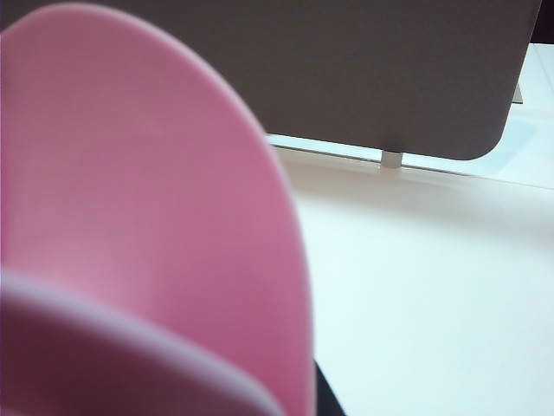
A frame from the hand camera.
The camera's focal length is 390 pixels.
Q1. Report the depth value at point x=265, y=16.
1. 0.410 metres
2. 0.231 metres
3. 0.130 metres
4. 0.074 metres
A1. 1.

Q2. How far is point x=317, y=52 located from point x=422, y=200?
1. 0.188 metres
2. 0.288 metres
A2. 1.

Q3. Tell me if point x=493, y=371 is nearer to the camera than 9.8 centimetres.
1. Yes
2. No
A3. 2.

